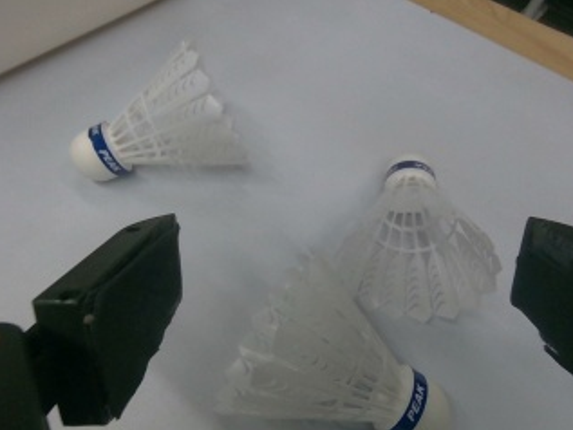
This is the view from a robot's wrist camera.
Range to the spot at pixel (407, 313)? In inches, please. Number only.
7.1
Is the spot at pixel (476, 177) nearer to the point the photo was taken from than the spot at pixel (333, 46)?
yes
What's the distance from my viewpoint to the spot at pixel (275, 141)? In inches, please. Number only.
9.0
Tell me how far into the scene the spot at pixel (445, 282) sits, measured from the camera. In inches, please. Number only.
6.9
